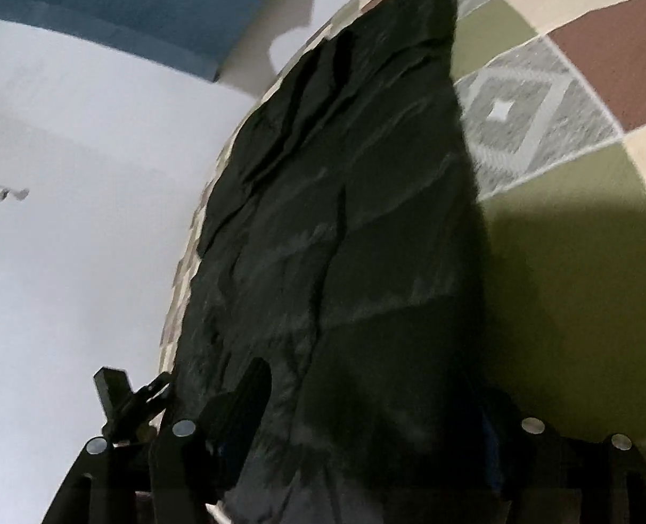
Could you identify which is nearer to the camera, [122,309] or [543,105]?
[543,105]

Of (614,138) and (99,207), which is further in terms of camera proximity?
(99,207)

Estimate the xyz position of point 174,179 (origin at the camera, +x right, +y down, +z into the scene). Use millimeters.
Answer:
(-648, -361, 1295)

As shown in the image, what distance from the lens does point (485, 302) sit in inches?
5.78

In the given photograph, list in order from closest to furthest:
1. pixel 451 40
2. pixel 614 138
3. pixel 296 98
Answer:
pixel 614 138
pixel 451 40
pixel 296 98

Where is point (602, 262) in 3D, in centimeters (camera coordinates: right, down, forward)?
(11.6, -0.2, 10.1)

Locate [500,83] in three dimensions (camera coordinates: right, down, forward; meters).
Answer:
(0.119, -0.128, 0.181)

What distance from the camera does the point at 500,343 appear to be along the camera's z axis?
0.133 meters

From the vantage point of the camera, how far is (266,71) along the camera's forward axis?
0.874 m

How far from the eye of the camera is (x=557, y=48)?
14.5 centimetres

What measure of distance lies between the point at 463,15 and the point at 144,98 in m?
1.085

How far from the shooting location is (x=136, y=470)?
0.067 meters

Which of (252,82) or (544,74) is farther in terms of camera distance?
(252,82)

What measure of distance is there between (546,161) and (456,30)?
0.205 meters

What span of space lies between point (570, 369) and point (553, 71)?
0.180 meters

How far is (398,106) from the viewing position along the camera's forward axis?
25.0 cm

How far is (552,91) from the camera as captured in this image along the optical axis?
0.471 feet

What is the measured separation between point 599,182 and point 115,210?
139.4 centimetres

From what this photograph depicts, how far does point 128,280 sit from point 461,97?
123.2cm

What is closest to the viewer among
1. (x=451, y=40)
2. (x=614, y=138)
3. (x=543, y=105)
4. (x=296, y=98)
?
(x=614, y=138)

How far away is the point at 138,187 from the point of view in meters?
1.183

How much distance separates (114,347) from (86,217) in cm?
50.8

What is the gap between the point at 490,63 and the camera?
194 millimetres
